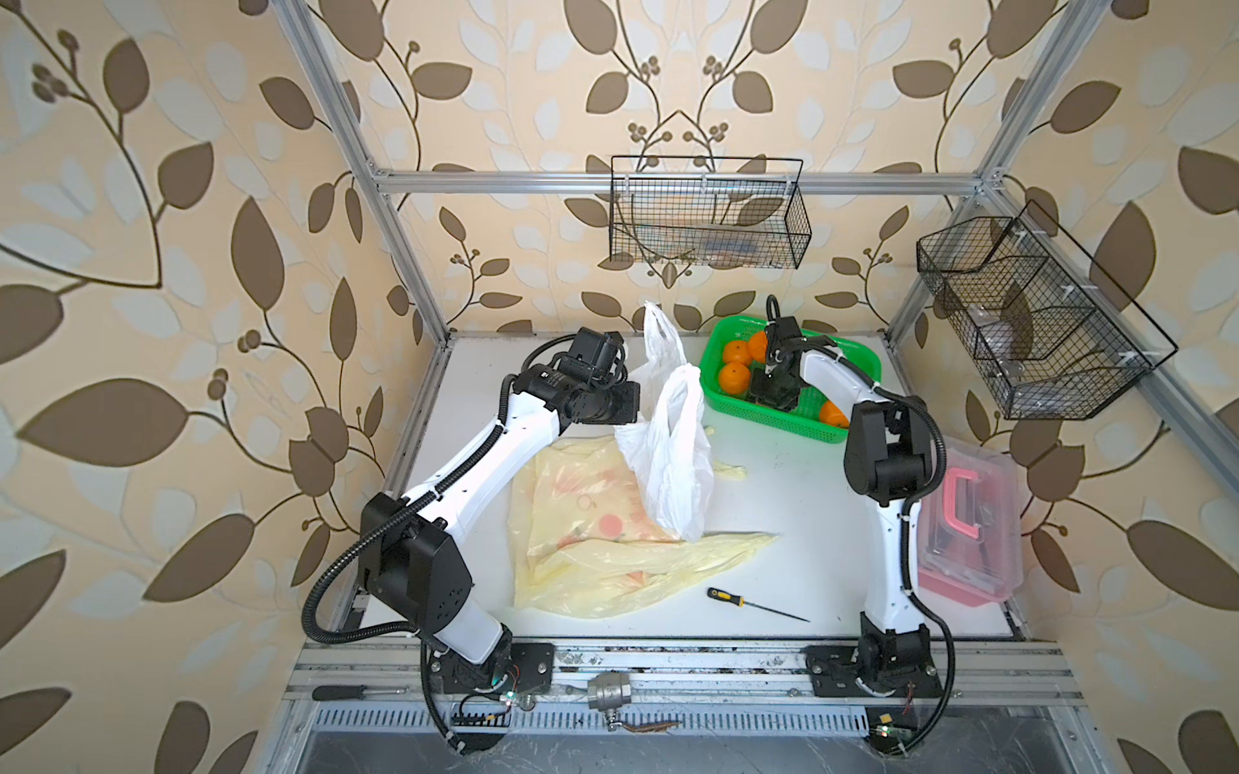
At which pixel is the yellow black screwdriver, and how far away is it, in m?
(717, 593), 0.822 m
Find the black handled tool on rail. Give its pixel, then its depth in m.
(322, 693), 0.724 m
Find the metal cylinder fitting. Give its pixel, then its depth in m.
(608, 691), 0.700 m
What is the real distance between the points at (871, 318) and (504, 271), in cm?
92.4
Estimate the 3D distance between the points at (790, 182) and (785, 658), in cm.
84.5
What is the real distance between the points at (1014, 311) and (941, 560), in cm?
44.7
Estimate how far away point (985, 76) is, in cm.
80.5
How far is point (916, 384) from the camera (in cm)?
119.0
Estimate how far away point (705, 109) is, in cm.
84.5
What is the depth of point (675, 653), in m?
0.774
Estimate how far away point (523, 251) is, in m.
1.073
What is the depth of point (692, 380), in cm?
66.5
